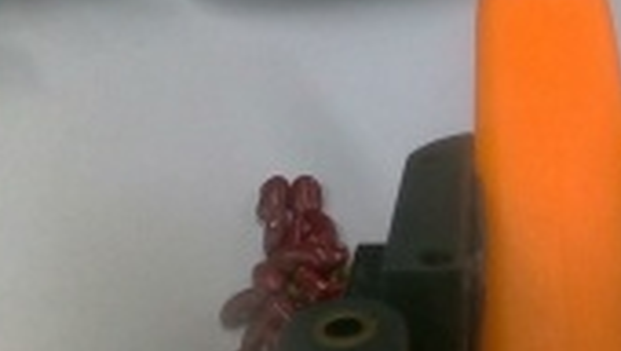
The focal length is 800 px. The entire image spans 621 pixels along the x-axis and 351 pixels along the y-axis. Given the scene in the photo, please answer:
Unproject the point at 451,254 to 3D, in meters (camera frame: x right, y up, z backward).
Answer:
(0.014, -0.008, -0.076)

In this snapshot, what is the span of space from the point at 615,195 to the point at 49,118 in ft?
0.75

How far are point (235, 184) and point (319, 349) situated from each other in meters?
0.18

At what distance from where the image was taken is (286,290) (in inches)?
8.10

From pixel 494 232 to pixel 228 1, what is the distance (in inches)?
9.85

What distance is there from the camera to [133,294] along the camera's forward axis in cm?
21.9

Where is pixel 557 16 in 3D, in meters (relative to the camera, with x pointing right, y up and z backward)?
(0.031, 0.020, -0.095)

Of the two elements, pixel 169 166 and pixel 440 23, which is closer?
pixel 169 166

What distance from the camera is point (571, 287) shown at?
79 mm

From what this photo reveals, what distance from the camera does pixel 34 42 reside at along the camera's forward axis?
31.7cm

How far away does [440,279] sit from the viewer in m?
0.07

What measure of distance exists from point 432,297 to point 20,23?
0.29m

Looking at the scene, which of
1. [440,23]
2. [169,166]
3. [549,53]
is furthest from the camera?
[440,23]

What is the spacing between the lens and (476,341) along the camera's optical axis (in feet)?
0.26

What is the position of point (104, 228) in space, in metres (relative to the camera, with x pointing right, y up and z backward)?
(-0.055, -0.014, -0.239)

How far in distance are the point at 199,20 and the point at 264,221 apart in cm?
11.4

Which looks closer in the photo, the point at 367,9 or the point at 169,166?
the point at 169,166

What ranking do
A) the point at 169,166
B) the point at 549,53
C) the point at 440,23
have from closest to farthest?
the point at 549,53, the point at 169,166, the point at 440,23

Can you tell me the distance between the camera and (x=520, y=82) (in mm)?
94

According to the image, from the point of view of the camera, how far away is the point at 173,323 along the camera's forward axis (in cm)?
20.9

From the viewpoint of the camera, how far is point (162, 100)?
279 millimetres
